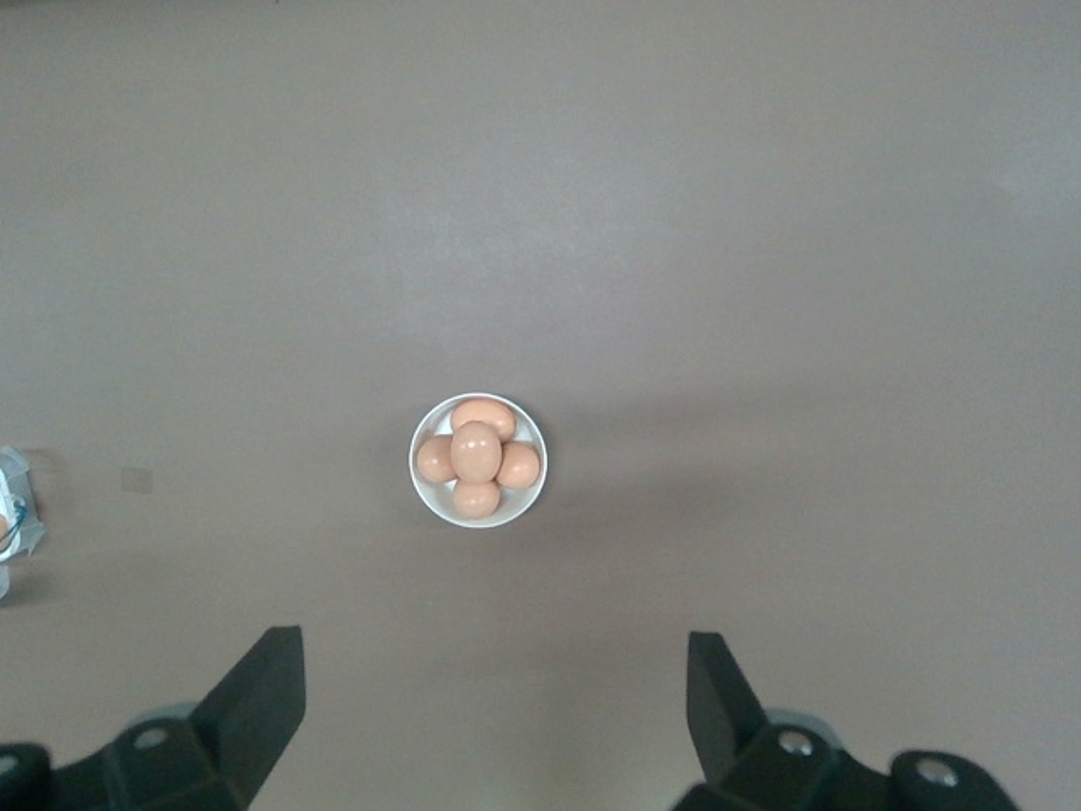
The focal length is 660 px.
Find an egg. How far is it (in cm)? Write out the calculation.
Position in the image: (478, 409)
Opposite edges: (454, 410), (515, 424)
Apparent size = sqrt((515 - 454)^2 + (424 - 410)^2) = 63 px
Physical size: about 5.4 cm
Distance = focal length * physical size / apparent size = 660 * 5.4 / 63 = 56.6 cm
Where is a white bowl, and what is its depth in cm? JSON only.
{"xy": [436, 497], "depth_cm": 58.1}
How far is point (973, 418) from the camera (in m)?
0.607
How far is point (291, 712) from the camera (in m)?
0.141
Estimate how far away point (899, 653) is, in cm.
64.1
